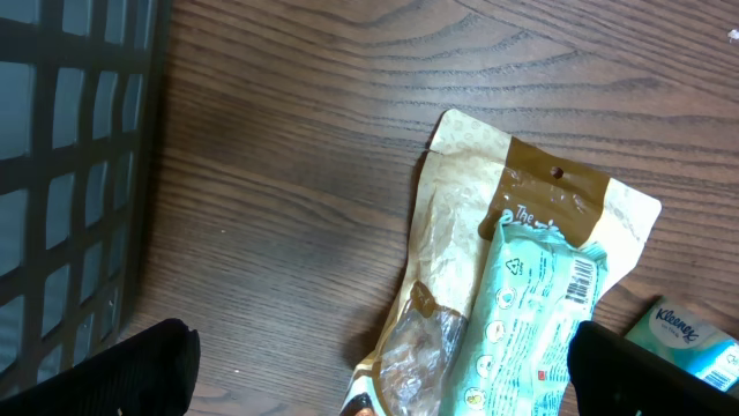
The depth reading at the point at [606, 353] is 7.9 cm.
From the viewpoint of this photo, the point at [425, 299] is 22.0 cm away.
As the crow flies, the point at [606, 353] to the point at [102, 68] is 17.7 cm.
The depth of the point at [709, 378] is 21.1 cm.
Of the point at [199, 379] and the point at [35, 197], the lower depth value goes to the point at [35, 197].
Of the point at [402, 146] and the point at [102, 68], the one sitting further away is the point at [402, 146].
